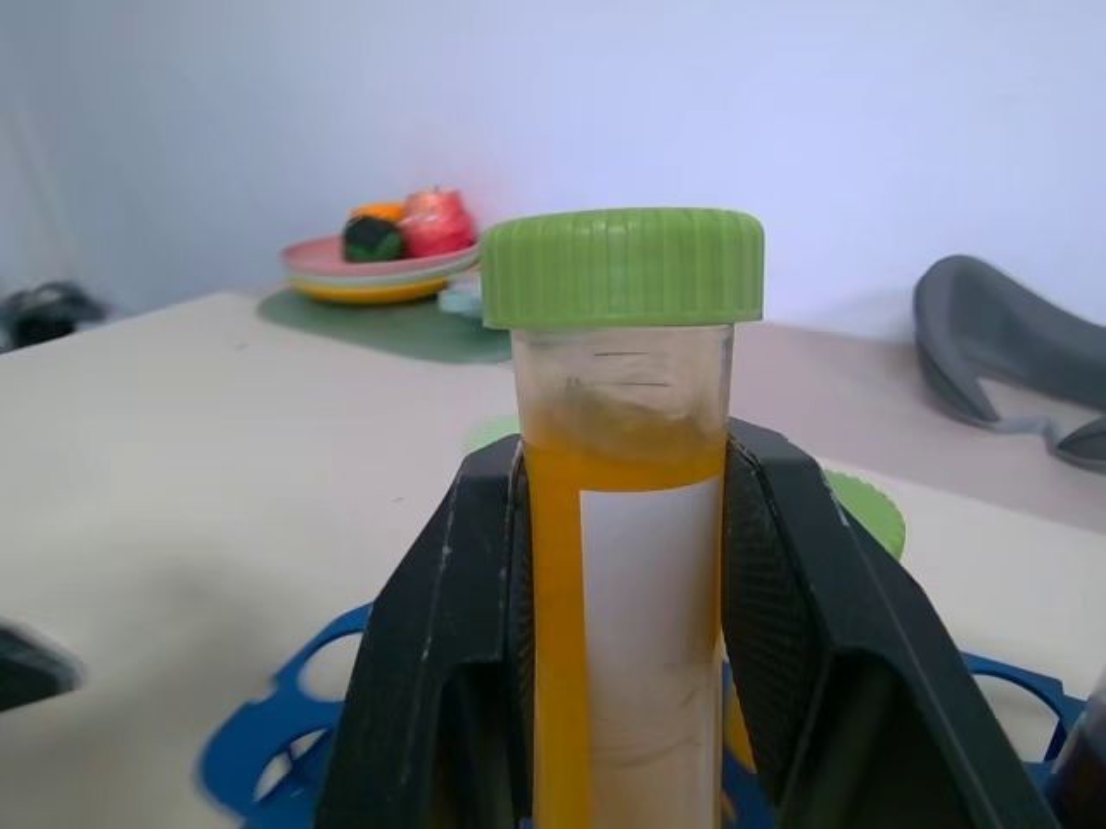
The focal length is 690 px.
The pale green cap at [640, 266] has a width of 1.2 centimetres.
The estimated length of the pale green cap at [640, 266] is 3.1 centimetres.
